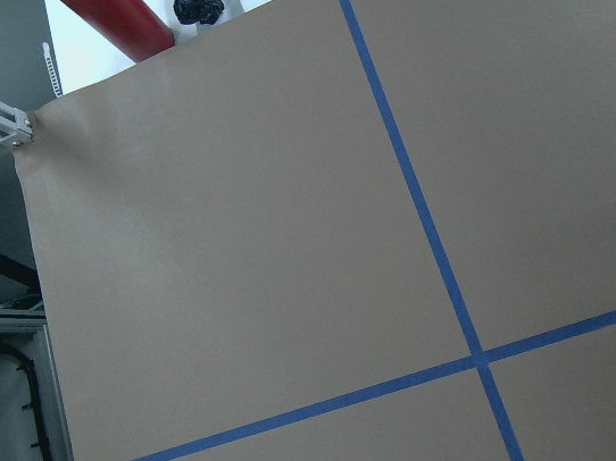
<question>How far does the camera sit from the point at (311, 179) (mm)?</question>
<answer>506 millimetres</answer>
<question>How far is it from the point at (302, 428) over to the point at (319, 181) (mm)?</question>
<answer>227 millimetres</answer>
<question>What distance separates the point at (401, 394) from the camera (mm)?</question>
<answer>451 millimetres</answer>
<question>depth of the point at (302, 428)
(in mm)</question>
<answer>468 millimetres</answer>
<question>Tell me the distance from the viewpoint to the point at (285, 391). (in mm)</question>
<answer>477 millimetres</answer>
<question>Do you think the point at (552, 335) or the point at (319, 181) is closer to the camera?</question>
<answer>the point at (552, 335)</answer>
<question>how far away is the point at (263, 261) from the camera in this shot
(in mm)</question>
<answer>504 millimetres</answer>
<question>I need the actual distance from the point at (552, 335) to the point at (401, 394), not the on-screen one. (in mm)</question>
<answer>133 millimetres</answer>
